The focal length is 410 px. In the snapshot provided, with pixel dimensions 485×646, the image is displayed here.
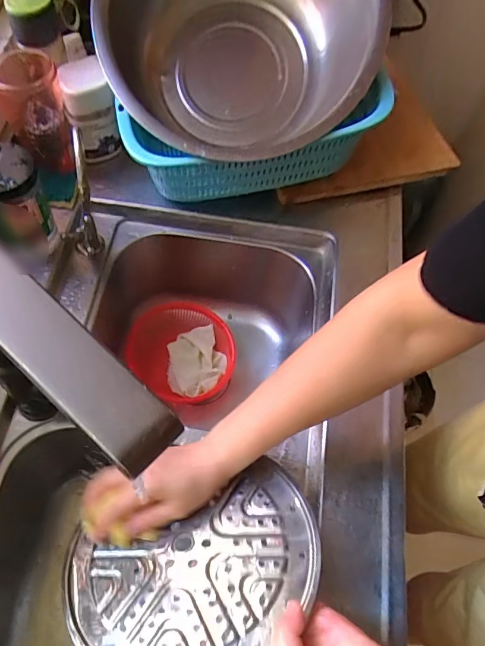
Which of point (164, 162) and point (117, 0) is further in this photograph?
point (117, 0)

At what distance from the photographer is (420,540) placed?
2.428 feet

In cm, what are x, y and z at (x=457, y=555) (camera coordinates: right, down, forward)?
(34.0, 37.9, 65.4)

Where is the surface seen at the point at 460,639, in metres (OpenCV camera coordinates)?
(0.285, 0.419, 0.514)

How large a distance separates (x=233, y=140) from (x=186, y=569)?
0.582 m

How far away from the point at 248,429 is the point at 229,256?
0.364 meters

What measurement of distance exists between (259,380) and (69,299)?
0.365 meters

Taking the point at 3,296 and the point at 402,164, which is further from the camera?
the point at 402,164

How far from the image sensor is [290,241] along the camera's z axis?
667 millimetres

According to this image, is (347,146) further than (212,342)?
No

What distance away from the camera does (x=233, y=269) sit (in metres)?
0.710

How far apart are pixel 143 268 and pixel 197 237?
108 mm

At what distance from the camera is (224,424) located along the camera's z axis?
0.407m

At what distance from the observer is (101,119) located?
642mm

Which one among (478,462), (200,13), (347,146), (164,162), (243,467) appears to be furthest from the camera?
(200,13)

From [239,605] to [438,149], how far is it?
681mm

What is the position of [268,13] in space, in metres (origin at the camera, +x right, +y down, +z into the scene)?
(0.021, -0.404, 0.686)

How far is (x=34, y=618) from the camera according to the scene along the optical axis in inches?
18.78

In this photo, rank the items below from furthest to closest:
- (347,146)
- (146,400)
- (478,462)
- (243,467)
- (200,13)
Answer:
1. (200,13)
2. (347,146)
3. (478,462)
4. (243,467)
5. (146,400)

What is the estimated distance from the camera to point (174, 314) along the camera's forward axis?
72.3 centimetres

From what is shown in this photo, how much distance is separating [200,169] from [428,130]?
33.8 centimetres

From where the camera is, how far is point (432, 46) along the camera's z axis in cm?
126.7

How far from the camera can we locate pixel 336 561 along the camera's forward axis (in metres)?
0.498
